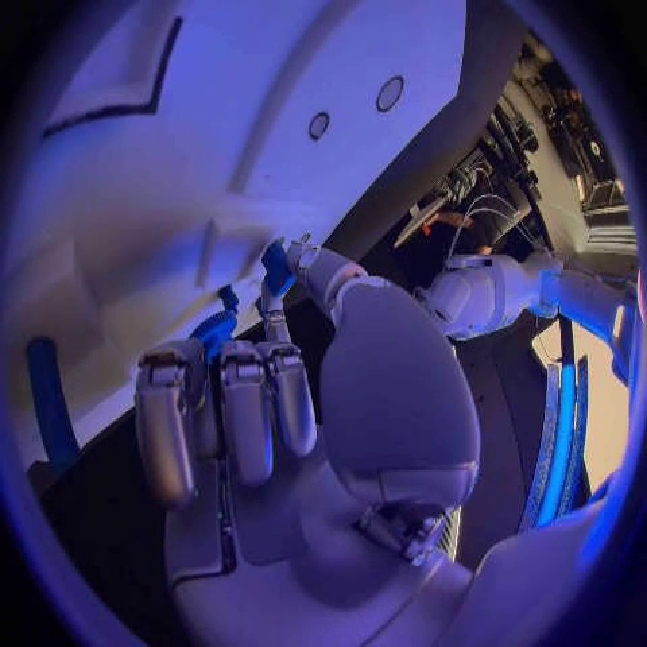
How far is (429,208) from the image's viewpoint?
44.88 inches

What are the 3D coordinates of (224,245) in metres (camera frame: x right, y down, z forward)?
(-0.054, -0.036, 0.092)

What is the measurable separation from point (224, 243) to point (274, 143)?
2.02 inches

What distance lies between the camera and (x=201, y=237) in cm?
8.2

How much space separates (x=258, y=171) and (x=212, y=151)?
23 millimetres

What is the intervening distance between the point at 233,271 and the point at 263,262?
0.076 ft

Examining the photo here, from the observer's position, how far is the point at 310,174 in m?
0.097

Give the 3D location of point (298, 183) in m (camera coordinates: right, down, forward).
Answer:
(-0.012, -0.068, 0.097)

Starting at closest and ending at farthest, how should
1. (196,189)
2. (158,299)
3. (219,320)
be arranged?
(196,189) → (158,299) → (219,320)

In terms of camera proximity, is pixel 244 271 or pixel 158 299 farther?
pixel 244 271

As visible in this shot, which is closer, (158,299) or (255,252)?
(158,299)

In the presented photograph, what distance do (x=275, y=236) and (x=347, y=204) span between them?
0.302 ft

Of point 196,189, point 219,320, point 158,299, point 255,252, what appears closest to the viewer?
point 196,189

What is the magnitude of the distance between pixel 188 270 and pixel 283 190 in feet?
0.230

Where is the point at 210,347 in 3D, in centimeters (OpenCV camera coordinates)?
(-11.3, 2.0, 17.1)

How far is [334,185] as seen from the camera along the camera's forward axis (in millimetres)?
128

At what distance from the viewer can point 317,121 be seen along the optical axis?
65 mm

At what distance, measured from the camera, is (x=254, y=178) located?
0.236 ft

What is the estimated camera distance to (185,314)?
127mm

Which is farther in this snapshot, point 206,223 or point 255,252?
point 255,252

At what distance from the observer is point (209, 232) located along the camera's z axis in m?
0.082

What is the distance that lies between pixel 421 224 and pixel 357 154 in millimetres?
1584

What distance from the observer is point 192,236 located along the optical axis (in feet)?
0.251
